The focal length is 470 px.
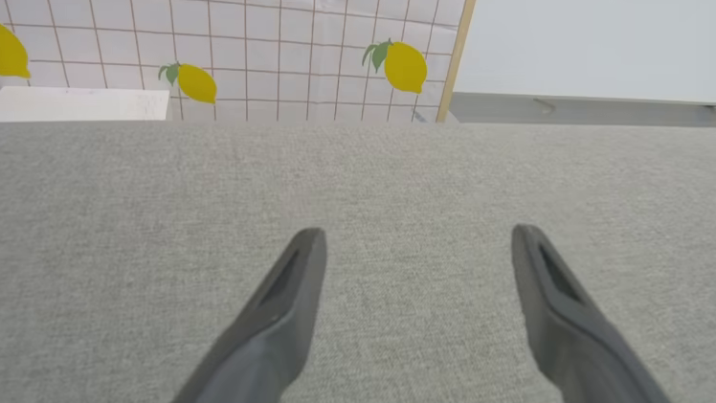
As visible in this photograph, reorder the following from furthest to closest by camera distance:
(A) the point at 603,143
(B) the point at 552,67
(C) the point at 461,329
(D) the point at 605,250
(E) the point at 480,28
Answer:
1. (B) the point at 552,67
2. (E) the point at 480,28
3. (A) the point at 603,143
4. (D) the point at 605,250
5. (C) the point at 461,329

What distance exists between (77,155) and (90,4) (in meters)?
0.537

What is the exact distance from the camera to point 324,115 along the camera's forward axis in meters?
0.834

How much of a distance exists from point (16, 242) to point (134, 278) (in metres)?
0.048

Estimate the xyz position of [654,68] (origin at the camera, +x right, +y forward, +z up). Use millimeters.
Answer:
(791, 1171, 359)

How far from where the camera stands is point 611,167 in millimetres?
285

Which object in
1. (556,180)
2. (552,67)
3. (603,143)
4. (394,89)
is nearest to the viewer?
(556,180)

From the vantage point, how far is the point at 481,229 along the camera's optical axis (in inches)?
8.41

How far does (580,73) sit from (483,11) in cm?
34.1

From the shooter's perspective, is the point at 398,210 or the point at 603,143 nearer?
the point at 398,210

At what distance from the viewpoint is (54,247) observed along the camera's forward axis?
17.8 cm

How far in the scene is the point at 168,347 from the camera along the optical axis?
14.8 cm

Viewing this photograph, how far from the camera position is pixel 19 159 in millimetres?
223

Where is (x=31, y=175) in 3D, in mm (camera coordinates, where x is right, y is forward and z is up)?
(-142, 214, 11)

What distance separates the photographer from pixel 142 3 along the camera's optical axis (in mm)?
666

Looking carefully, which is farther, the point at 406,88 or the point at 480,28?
the point at 480,28

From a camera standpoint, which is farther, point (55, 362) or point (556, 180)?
point (556, 180)

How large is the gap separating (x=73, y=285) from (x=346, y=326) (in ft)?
0.304

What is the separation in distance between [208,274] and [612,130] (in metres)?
0.311

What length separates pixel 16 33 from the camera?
0.657m

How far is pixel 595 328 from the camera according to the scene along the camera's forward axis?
75mm

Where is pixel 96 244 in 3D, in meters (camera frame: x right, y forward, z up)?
(-0.096, 0.180, -0.016)

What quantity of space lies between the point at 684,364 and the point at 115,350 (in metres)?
0.196
